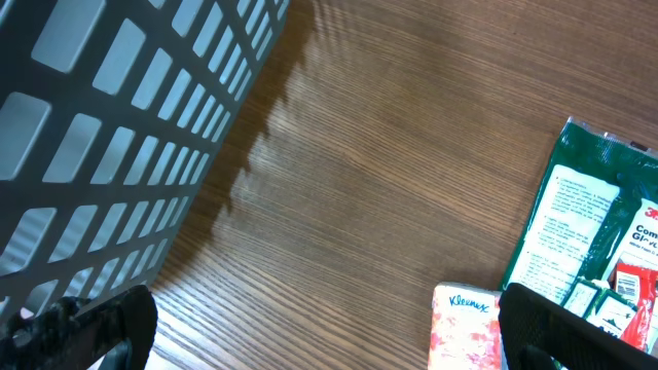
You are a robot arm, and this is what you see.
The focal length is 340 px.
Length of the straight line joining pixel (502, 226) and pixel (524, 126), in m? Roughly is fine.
around 0.09 meters
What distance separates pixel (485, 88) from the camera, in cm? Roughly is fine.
around 30 centimeters
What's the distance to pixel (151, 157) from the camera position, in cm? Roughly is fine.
around 19 centimeters
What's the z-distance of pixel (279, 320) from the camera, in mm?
around 298 millimeters
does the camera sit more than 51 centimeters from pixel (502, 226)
no
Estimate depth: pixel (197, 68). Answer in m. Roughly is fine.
around 0.19 meters
